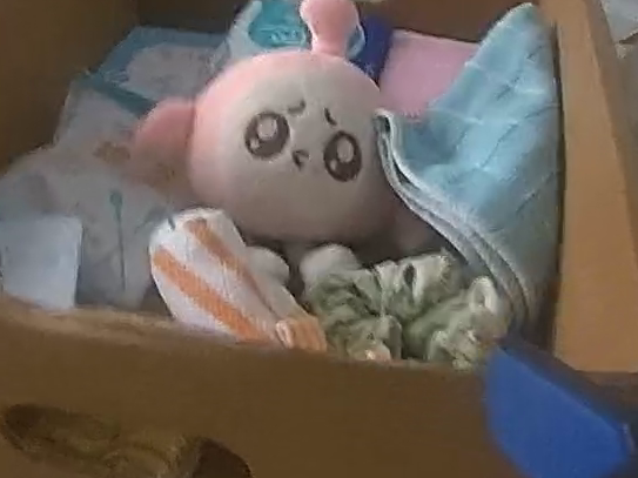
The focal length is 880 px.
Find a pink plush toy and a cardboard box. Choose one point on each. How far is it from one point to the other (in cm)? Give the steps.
Pink plush toy: at (277, 147), depth ≈ 36.2 cm
Cardboard box: at (375, 476), depth ≈ 22.9 cm
Difference across the image ≈ 9.3 cm
Depth difference = 36.2 − 22.9 = 13.3 cm
Straight-line distance = √(difference across the image² + depth difference²) = √(9.3² + 13.3²) = 16.2 cm
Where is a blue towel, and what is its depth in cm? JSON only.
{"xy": [479, 163], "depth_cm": 34.7}
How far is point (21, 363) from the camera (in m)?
0.246
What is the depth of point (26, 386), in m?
0.252
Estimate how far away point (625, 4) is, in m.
0.645
